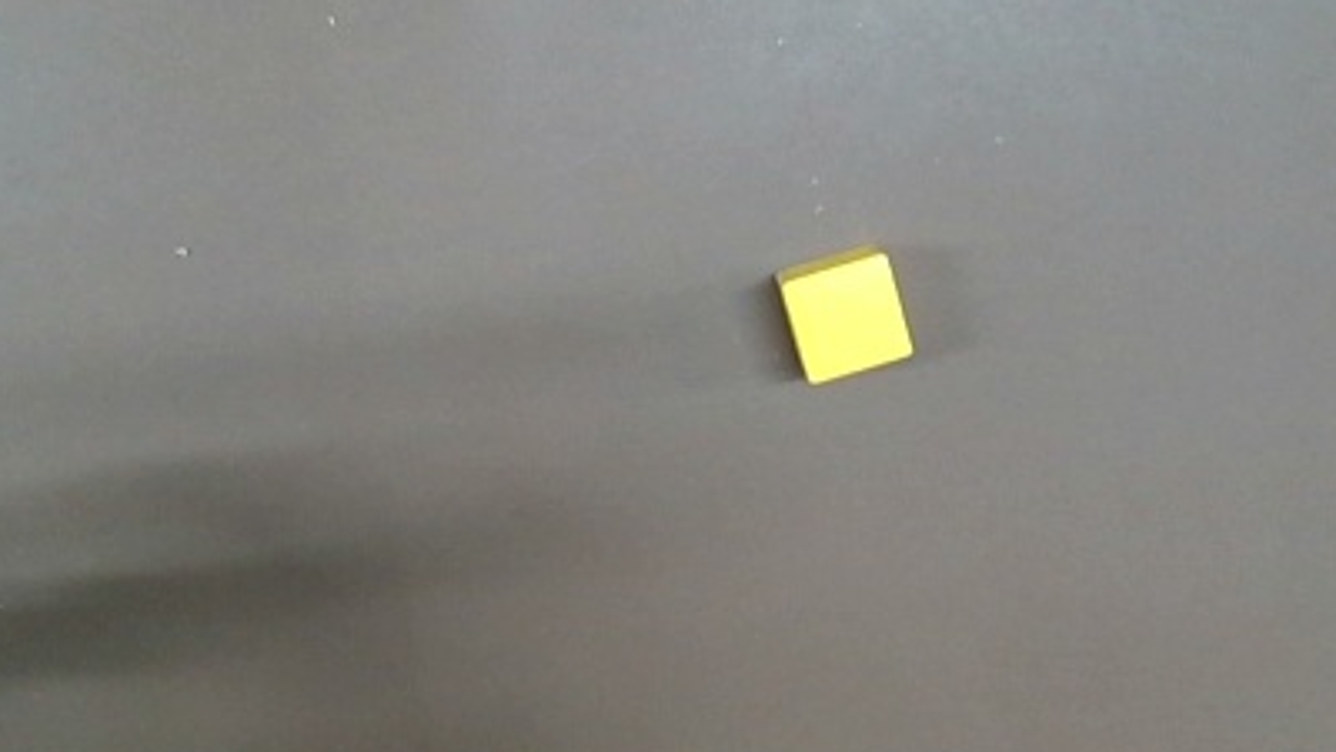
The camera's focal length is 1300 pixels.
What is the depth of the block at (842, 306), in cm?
59.5
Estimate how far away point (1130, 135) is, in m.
0.617
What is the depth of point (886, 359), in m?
0.597
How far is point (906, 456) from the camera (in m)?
0.649
